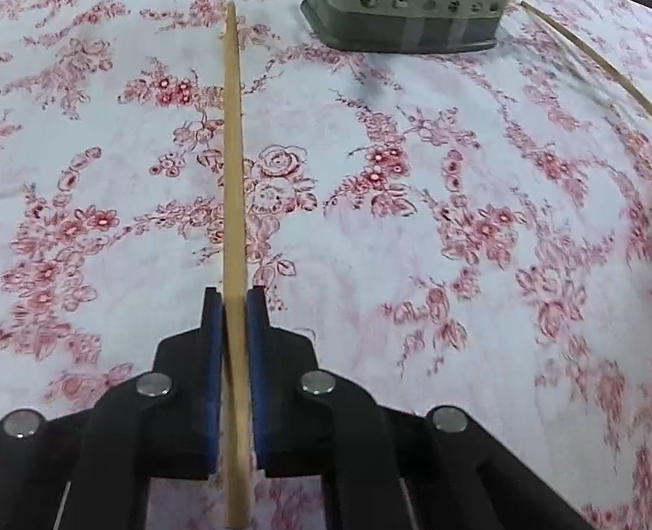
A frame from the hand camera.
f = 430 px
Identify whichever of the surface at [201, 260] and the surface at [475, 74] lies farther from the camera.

The surface at [475, 74]

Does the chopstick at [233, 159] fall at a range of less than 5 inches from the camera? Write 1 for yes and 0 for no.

0

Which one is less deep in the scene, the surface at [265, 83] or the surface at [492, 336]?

The surface at [492, 336]

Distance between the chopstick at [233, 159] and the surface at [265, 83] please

2.5 inches

